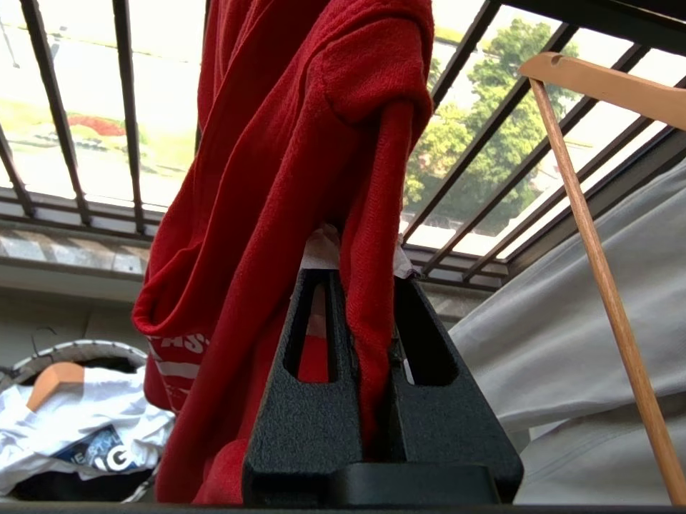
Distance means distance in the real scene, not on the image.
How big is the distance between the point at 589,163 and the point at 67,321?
51.91 inches

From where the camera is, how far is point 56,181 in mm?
1007

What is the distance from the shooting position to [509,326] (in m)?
0.63

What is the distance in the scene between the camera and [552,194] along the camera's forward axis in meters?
1.03

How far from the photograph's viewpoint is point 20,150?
91.8cm

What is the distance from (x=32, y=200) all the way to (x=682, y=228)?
1197 millimetres

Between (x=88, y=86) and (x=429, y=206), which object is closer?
(x=88, y=86)

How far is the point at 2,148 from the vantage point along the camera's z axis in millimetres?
895

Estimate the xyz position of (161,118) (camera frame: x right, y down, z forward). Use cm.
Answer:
(-33.7, -25.9, 84.3)

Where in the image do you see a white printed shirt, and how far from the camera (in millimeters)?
[60, 420], 831 millimeters

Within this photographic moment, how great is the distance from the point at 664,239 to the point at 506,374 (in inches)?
9.40

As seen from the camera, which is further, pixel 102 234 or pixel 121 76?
pixel 102 234

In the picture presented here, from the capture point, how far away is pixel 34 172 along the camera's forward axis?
0.98 m

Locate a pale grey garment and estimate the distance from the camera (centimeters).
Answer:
(640, 300), 46.5 centimeters

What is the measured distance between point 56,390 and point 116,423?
139 millimetres

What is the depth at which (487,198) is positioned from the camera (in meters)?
1.03

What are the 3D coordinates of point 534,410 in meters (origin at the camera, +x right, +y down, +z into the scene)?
(0.216, 0.175, 0.539)

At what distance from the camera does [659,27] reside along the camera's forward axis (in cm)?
65.2

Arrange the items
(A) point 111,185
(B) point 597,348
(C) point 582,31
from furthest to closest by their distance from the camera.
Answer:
(A) point 111,185, (C) point 582,31, (B) point 597,348

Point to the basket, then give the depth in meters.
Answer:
(68,348), 0.890 meters

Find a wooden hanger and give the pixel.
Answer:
(640, 108)
